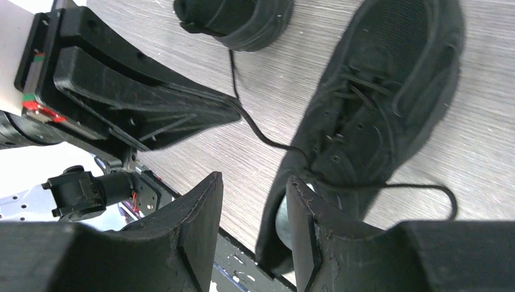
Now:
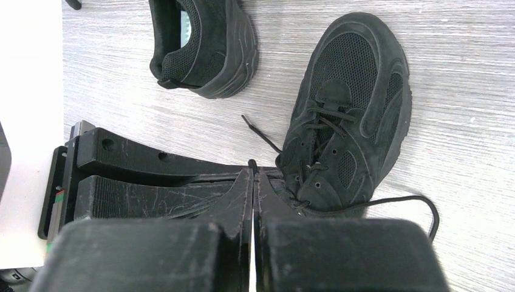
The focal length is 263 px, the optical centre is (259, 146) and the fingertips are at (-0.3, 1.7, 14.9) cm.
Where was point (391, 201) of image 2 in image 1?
[410, 187]
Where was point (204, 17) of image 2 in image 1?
out of view
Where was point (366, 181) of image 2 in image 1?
[388, 162]
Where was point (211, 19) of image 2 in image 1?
out of view
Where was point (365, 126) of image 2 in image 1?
[400, 103]
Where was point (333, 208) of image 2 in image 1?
[347, 185]
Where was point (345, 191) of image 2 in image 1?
[363, 169]
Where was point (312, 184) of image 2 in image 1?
[330, 156]
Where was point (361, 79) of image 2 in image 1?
[407, 48]
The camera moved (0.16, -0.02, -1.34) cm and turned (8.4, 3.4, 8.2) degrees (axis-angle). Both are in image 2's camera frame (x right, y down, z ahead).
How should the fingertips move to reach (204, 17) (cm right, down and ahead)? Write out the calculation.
Match in image 1: out of view, so can't triangulate
Estimated depth ≈ 25.4 cm
Right of the camera = (x - centre x) × depth / focal length = (204 - 259) × 25.4 / 263 = -5.3 cm
Down from the camera = (y - centre y) × depth / focal length = (17 - 146) × 25.4 / 263 = -12.5 cm
From the fingertips = (right, down, depth) - fingertips = (-5.3, -12.5, 25.4) - (-0.3, 1.7, 14.9) = (-5.0, -14.2, 10.5) cm
Between the fingers? no
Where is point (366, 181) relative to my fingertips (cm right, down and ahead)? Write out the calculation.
Match in image 1: (388, 162)
Lens distortion: small
With the camera's turn undone = (388, 162) rotated by (-8.4, -3.4, -8.2) degrees = (375, 183)
Shift in x = 375 - 366 = 9 px, too small to triangulate
Estimated depth ≈ 22.4 cm
Right of the camera = (x - centre x) × depth / focal length = (366 - 259) × 22.4 / 263 = 9.1 cm
Down from the camera = (y - centre y) × depth / focal length = (181 - 146) × 22.4 / 263 = 3.0 cm
From the fingertips = (right, down, depth) - fingertips = (9.1, 3.0, 22.4) - (-0.3, 1.7, 14.9) = (9.4, 1.3, 7.5) cm
Between the fingers? no
